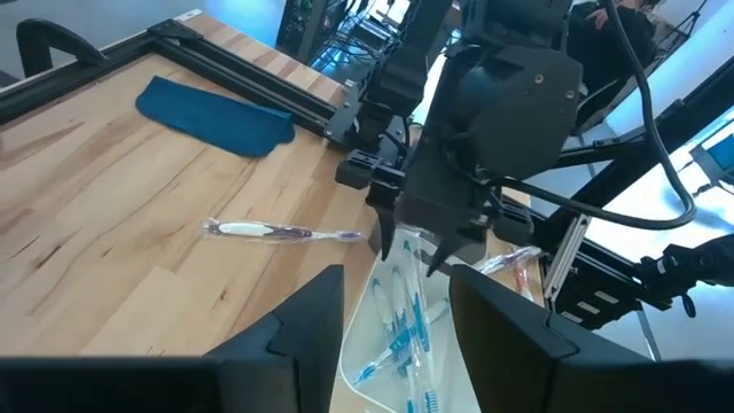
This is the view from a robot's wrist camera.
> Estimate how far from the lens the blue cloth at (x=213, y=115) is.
53.9 centimetres
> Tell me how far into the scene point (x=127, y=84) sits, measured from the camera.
51.7 centimetres
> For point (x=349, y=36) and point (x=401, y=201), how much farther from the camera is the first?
226.9 centimetres
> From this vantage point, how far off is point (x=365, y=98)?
55.8 centimetres
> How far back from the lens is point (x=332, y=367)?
8.4 centimetres
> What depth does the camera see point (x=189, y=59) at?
58.4 centimetres
